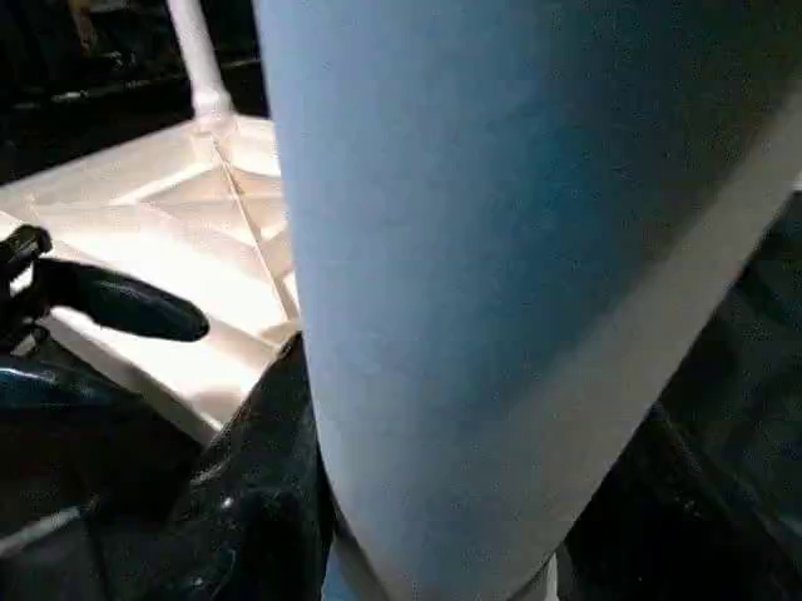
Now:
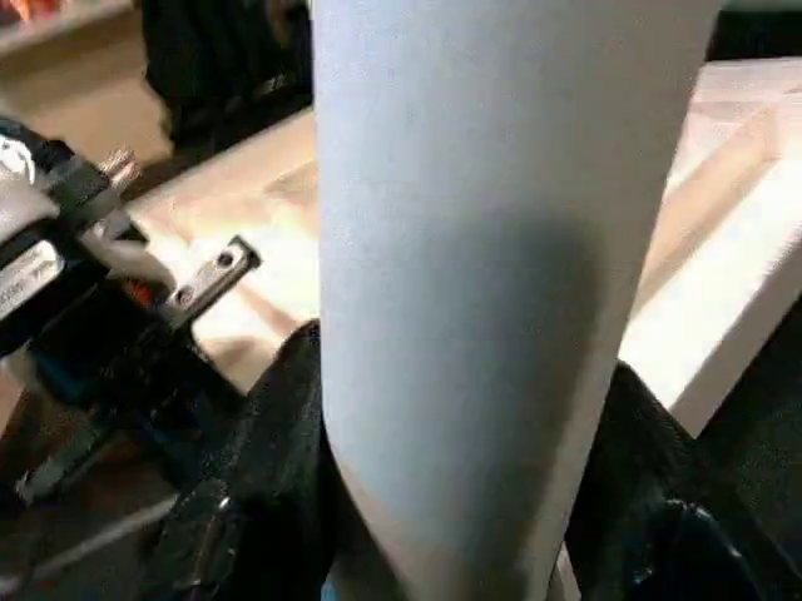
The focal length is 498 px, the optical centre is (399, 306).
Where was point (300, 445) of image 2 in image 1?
on the gripper
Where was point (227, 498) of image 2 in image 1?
on the gripper
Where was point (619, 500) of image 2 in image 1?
on the gripper
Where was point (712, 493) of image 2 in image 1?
on the gripper
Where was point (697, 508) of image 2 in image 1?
on the gripper
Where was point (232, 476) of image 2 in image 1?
on the gripper
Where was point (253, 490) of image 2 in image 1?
on the gripper
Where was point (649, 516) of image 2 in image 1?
on the gripper
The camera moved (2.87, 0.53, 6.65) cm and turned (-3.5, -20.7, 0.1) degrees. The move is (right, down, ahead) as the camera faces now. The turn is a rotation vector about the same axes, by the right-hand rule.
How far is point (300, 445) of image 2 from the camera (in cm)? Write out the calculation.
Same point in image 1: it moves with the camera, so can't triangulate
Depth ≈ 6.6 cm
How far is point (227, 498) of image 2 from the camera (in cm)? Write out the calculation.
Same point in image 1: it moves with the camera, so can't triangulate
Depth ≈ 5.8 cm
